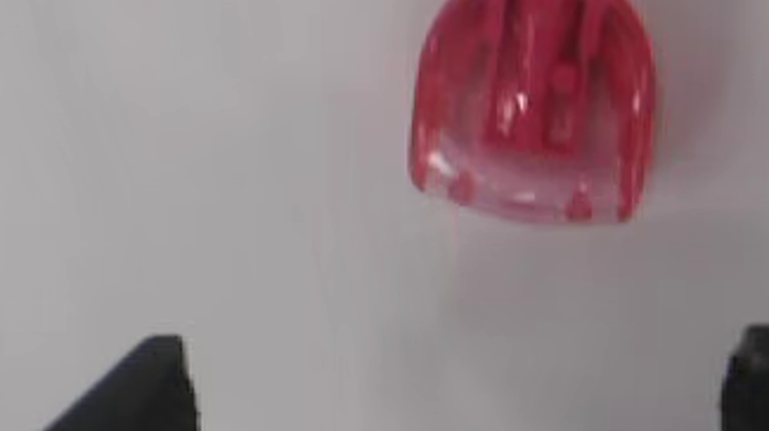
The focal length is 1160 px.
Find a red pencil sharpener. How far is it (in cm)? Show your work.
Pixel: (535, 76)
Edge pixels: (420, 74), (653, 102)
Size in the image = sqrt((653 - 420)^2 + (102 - 74)^2) = 235 px
Actual size ≈ 3.5 cm
Distance = focal length * actual size / size in the image = 1160 * 3.5 / 235 = 17.3 cm
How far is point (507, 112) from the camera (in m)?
0.174
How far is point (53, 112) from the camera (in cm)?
20.5
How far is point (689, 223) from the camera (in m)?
0.190
